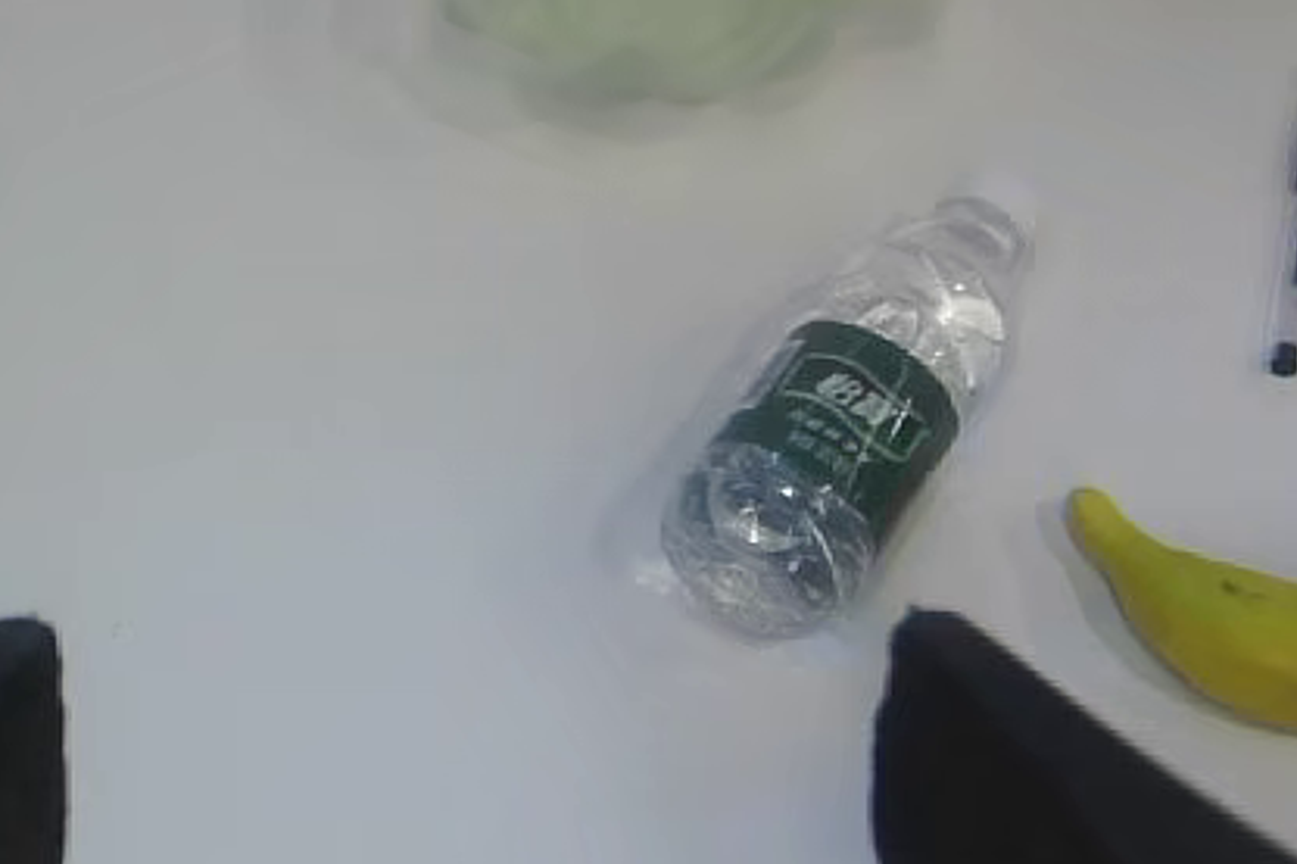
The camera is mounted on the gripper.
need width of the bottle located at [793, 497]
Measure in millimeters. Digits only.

56

